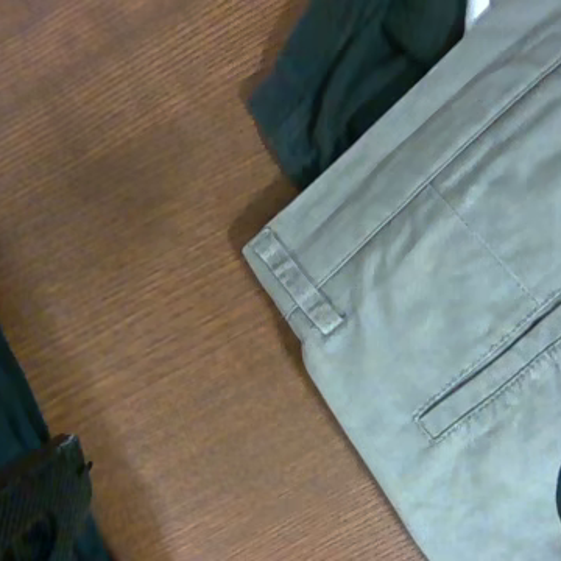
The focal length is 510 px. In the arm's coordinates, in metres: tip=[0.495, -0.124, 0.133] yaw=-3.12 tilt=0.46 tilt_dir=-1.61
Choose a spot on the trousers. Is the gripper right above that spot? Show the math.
Trousers: at (539, 271)
Where the gripper would land: (315, 368)
Offset right in the image ≈ 0.091 m
Offset up in the image ≈ 0.041 m
Image right, in the arm's axes = (cos(yaw), sin(yaw)) = (cos(-3.12), sin(-3.12)) = (-1.000, -0.022)
Image up, in the arm's axes = (-sin(yaw), cos(yaw)) = (0.022, -1.000)
Move = offset right · image right + offset up · image up = 0.091 · (-1.000, -0.022) + 0.041 · (0.022, -1.000) = (-0.090, -0.043) m
Target = tip + move = (0.495, -0.124) + (-0.090, -0.043) = (0.405, -0.167) m
Length of the move = √((-0.090)² + (-0.043)²) = 0.100 m
Lined up (within 0.02 m)? 0.100 ≥ 0.02, so no
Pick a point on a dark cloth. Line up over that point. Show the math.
Dark cloth: at (366, 45)
Where the gripper would land: (315, 368)
Offset right in the image ≈ 0.022 m
Offset up in the image ≈ 0.143 m
Image right, in the arm's axes = (cos(yaw), sin(yaw)) = (cos(-3.12), sin(-3.12)) = (-1.000, -0.022)
Image up, in the arm's axes = (-sin(yaw), cos(yaw)) = (0.022, -1.000)
Move = offset right · image right + offset up · image up = 0.022 · (-1.000, -0.022) + 0.143 · (0.022, -1.000) = (-0.019, -0.143) m
Target = tip + move = (0.495, -0.124) + (-0.019, -0.143) = (0.476, -0.267) m
Length of the move = √((-0.019)² + (-0.143)²) = 0.144 m
Lined up to begin with (within 0.02 m)? 0.144 ≥ 0.02, so no
